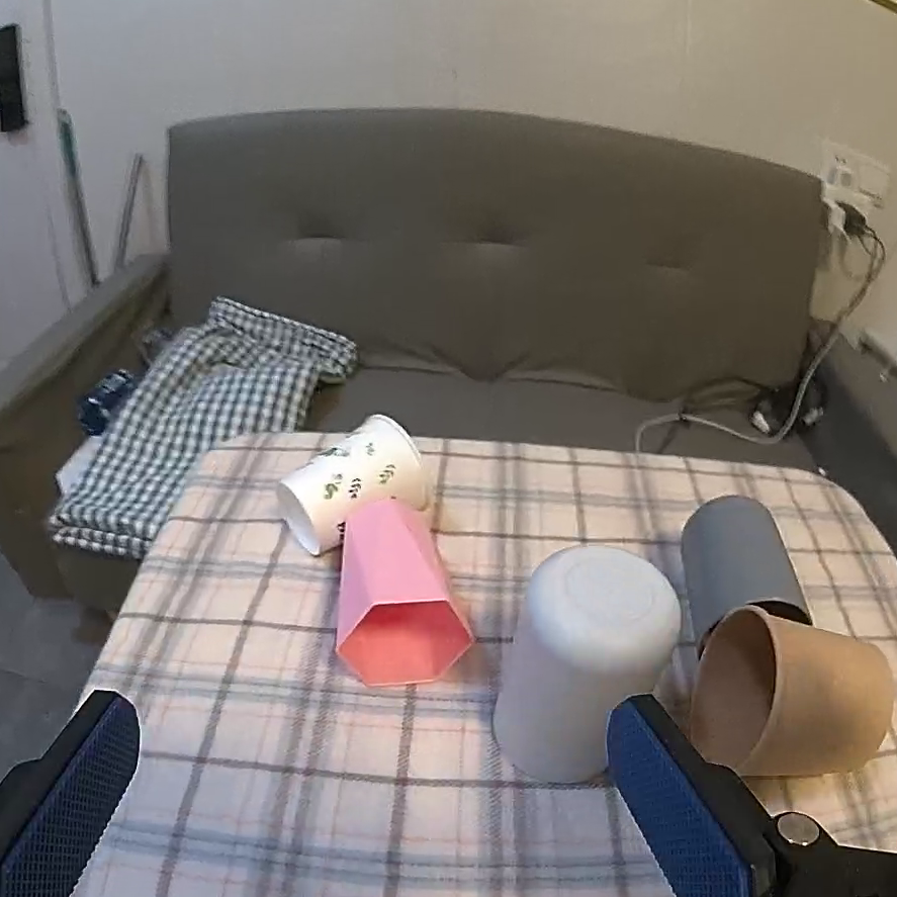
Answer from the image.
Input: What's the actual width across the pink hexagonal cup at pixel (402, 631)?
Output: 5.8 centimeters
Input: Next: the pink hexagonal cup at pixel (402, 631) or the white cup at pixel (374, 462), which is closer to the camera?
Output: the pink hexagonal cup
Input: Which of the checked cloth at pixel (245, 371) and the brown paper cup at pixel (785, 700) is the camera farther from?
Output: the checked cloth
Input: The length of the pink hexagonal cup at pixel (402, 631) is what?
Output: 10.2 centimeters
